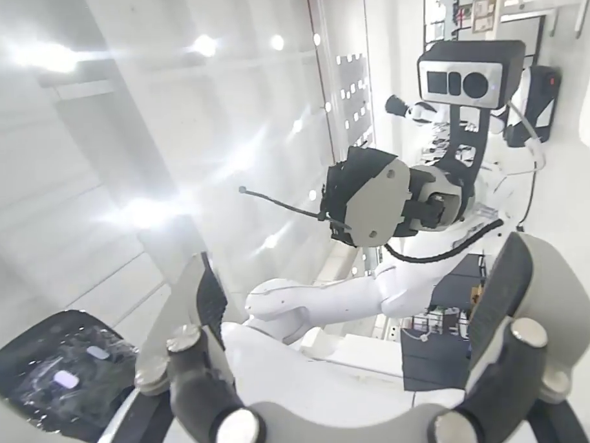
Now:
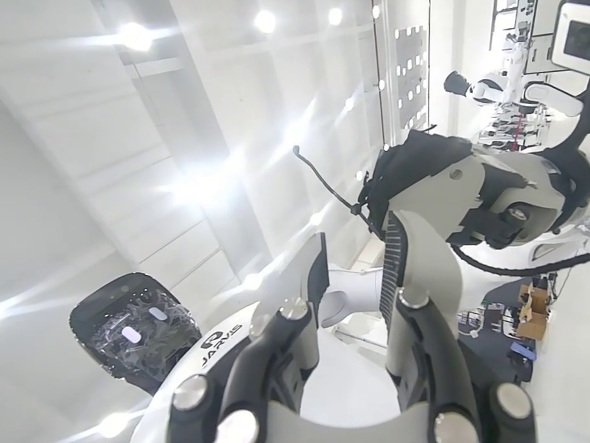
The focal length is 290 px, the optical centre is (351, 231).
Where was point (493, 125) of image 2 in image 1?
[433, 142]
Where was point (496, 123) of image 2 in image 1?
[435, 141]
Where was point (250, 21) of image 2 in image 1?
[188, 45]
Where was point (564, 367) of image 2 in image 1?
hidden
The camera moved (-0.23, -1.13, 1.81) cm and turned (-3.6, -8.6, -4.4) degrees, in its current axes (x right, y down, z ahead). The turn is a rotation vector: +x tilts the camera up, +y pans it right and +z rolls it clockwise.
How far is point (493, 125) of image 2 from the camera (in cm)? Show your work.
Match in image 1: (433, 142)
Lens distortion: small
With the camera's turn undone = (433, 142) rotated by (3.6, 8.6, 4.4) degrees = (493, 125)
Parallax in x = 493 - 493 = 0 px, too small to triangulate
Depth ~ 542.3 cm
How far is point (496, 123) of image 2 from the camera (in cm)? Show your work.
Match in image 1: (435, 141)
Lens distortion: small
With the camera's turn undone = (435, 141) rotated by (3.6, 8.6, 4.4) degrees = (495, 124)
Parallax in x = 495 - 496 = -1 px, too small to triangulate
Depth ~ 536.7 cm
